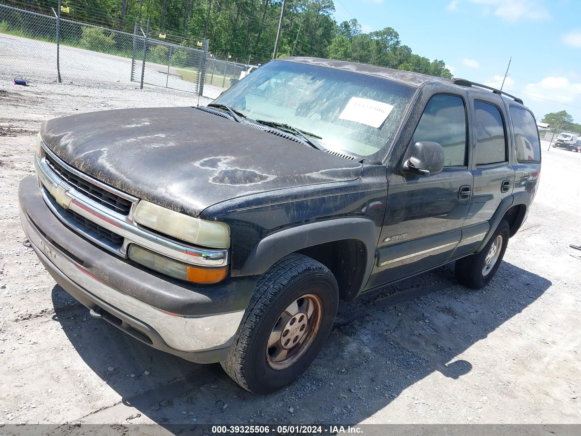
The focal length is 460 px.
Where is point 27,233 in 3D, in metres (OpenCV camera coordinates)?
(-1.60, 0.10, 2.79)

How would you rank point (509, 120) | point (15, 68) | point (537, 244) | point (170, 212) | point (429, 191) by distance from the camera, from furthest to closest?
point (15, 68) → point (537, 244) → point (509, 120) → point (429, 191) → point (170, 212)

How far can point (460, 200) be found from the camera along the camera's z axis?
3799mm

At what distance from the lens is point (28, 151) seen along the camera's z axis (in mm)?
6484

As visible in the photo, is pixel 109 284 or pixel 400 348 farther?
pixel 400 348

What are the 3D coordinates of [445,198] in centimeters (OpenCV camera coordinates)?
(122, -16, 361)

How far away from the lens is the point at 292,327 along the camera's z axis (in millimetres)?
2766

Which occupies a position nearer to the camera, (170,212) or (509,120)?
(170,212)

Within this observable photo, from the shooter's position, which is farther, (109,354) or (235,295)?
(109,354)

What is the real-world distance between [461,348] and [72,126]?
3.50 meters

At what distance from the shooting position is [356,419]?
9.30 feet

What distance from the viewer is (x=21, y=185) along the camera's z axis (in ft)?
10.1

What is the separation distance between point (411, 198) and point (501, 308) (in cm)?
250

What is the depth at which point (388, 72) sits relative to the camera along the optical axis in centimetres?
367

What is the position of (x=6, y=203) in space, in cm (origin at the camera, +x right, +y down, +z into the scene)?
(-287, -14, 463)

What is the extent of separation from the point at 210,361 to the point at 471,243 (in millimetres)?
3044

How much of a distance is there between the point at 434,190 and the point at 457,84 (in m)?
1.22

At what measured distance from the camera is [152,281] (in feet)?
7.12

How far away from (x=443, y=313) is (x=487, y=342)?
1.63 ft

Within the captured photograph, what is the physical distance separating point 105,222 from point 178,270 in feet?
1.57

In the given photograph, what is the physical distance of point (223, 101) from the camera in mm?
3947

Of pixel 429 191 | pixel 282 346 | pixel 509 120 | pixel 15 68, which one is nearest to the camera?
pixel 282 346

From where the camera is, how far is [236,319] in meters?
2.28
